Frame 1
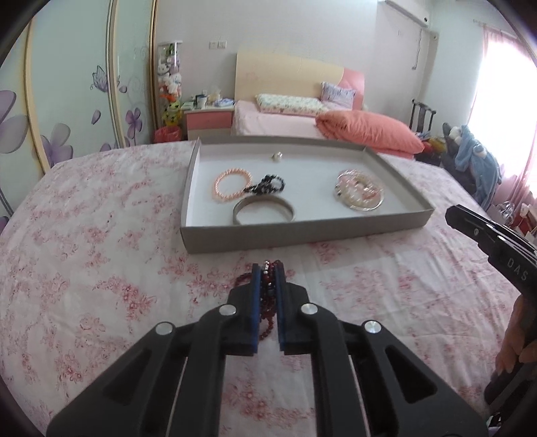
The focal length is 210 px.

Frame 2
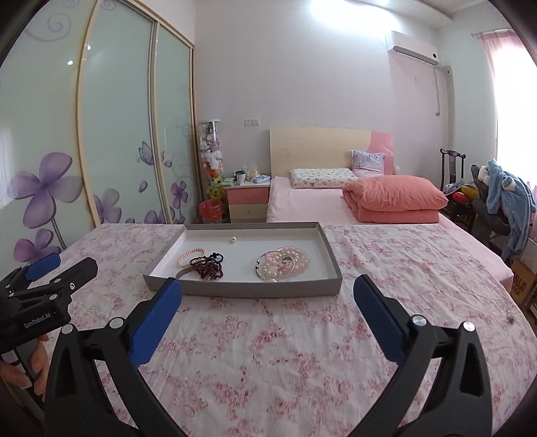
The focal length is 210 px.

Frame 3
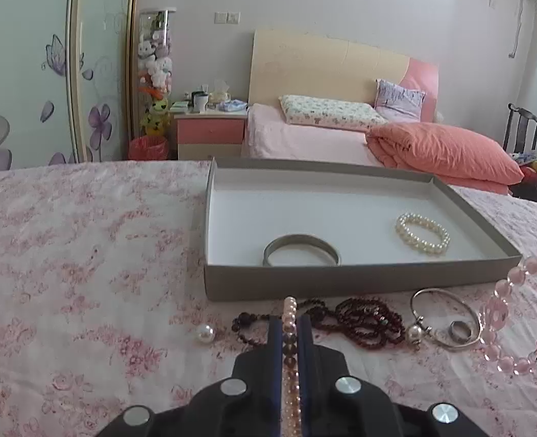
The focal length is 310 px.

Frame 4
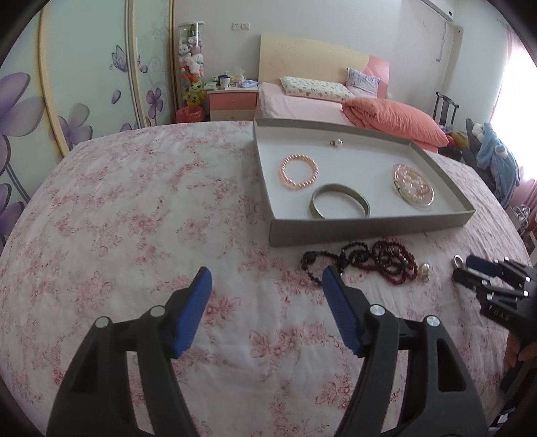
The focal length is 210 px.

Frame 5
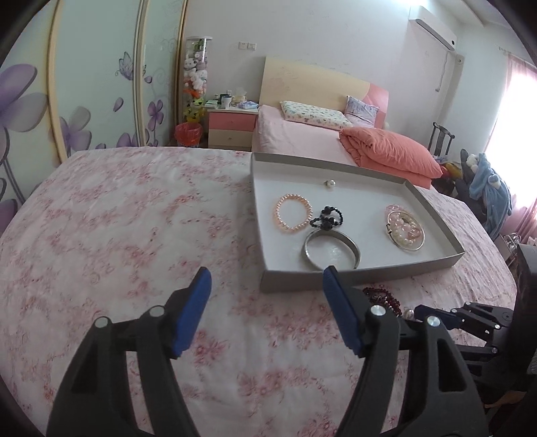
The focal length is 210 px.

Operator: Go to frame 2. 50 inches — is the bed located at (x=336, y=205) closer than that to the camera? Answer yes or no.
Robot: No.
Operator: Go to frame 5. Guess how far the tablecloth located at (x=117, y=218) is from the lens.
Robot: Depth: 8.1 inches.
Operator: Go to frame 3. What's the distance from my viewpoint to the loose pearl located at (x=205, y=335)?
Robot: 7.6 inches, roughly.
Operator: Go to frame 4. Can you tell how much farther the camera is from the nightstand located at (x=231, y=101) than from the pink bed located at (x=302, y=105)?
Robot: Around 10.9 inches deeper.
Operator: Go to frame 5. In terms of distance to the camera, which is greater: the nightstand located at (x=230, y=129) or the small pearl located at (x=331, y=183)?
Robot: Probably the nightstand.
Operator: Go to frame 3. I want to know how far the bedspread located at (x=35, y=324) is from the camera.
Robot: Close to 7.2 inches.
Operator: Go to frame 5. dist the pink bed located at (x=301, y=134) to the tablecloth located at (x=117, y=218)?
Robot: Approximately 56.3 inches.
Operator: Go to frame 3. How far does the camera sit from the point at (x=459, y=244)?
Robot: About 12.9 inches.
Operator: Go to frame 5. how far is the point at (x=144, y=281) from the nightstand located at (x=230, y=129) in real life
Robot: That's roughly 73.8 inches.
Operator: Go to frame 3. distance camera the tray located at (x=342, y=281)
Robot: Maybe 9.1 inches.
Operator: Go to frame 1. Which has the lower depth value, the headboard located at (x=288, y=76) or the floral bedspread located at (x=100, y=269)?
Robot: Pretty sure it's the floral bedspread.
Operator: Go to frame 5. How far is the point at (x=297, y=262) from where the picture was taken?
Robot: It's 8.0 inches away.
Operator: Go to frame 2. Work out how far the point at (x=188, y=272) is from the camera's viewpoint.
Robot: About 14.2 inches from the camera.
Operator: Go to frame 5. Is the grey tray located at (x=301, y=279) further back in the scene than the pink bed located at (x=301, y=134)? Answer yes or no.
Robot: No.
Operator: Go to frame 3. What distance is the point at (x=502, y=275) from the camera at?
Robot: It's about 10.4 inches away.
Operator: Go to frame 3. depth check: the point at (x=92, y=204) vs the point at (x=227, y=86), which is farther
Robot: It would be the point at (x=227, y=86).
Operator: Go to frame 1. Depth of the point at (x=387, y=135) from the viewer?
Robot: About 42.9 inches from the camera.
